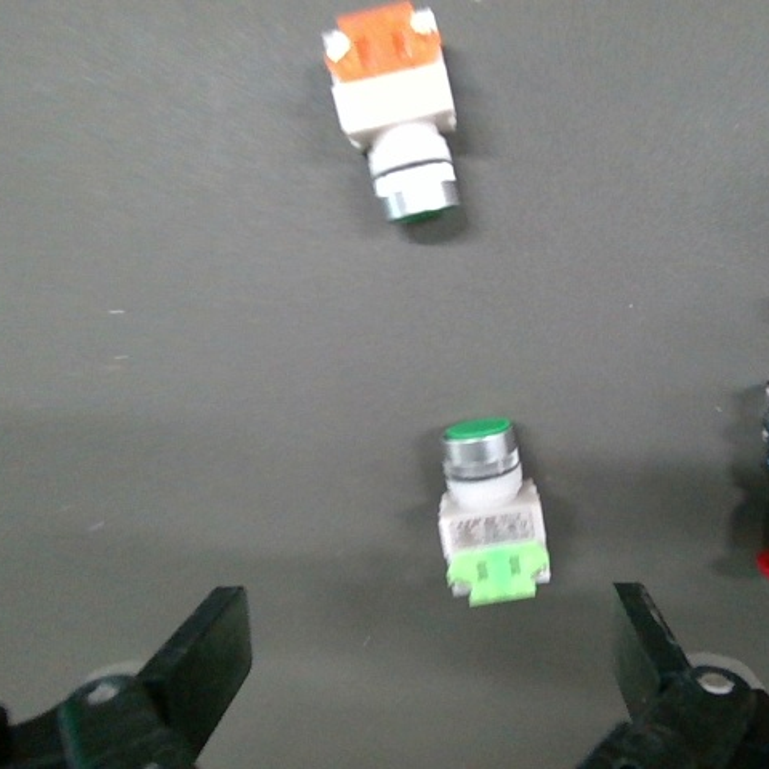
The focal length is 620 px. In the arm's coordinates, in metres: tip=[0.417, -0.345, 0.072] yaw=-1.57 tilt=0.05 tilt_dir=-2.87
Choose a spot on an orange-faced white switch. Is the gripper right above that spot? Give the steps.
Orange-faced white switch: pixel (382, 55)
Where the gripper would land: (439, 545)
Gap right in the image ≈ -0.013 m
Gap up in the image ≈ 0.163 m
Image right, in the arm's axes = (cos(yaw), sin(yaw)) = (cos(-1.57), sin(-1.57)) = (0.001, -1.000)
Image up, in the arm's axes = (-sin(yaw), cos(yaw)) = (1.000, 0.001)
Move = gap right × image right + gap up × image up = -0.013 × (0.001, -1.000) + 0.163 × (1.000, 0.001) = (0.163, 0.013) m
Target = tip + move = (0.417, -0.345) + (0.163, 0.013) = (0.580, -0.332) m
Length of the move = √(0.163² + 0.013²) = 0.164 m
Lined up (within 0.02 m)? 0.164 ≥ 0.02, so no
